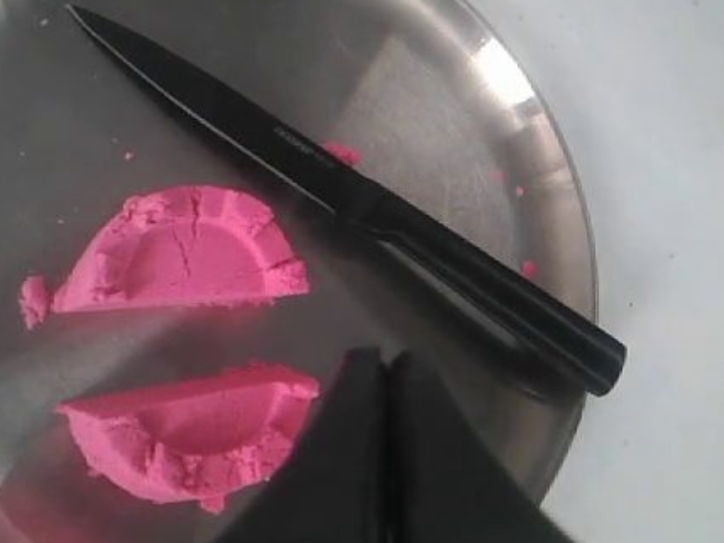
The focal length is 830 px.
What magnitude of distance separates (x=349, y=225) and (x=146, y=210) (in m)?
0.085

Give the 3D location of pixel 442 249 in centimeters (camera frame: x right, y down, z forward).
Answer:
(2.9, -0.8, 30.1)

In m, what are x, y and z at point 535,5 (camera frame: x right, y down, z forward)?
(0.081, -0.124, 0.378)

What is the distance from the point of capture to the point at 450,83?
0.340 metres

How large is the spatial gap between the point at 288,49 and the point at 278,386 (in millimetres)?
133

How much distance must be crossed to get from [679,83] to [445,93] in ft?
0.464

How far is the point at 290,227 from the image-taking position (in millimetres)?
298

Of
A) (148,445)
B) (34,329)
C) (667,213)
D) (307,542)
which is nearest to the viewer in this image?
(307,542)

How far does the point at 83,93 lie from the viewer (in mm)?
277

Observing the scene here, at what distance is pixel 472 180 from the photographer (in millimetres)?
337

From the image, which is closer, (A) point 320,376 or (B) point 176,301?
(B) point 176,301

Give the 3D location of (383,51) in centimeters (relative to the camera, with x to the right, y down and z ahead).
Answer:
(0.9, -8.9, 33.2)

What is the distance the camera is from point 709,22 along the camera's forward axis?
16.84 inches

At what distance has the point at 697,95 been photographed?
1.346 feet

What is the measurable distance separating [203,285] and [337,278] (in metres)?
0.062

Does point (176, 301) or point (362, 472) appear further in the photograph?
point (176, 301)

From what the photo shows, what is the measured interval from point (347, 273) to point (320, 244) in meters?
0.014

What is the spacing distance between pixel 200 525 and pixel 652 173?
0.250 metres

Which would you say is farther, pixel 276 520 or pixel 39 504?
pixel 39 504

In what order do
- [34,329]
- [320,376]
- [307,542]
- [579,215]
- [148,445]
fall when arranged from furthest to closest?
[579,215]
[320,376]
[34,329]
[148,445]
[307,542]

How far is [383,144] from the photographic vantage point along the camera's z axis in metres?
0.323

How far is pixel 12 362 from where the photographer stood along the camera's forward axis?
0.823ft

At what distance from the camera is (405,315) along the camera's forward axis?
311 millimetres
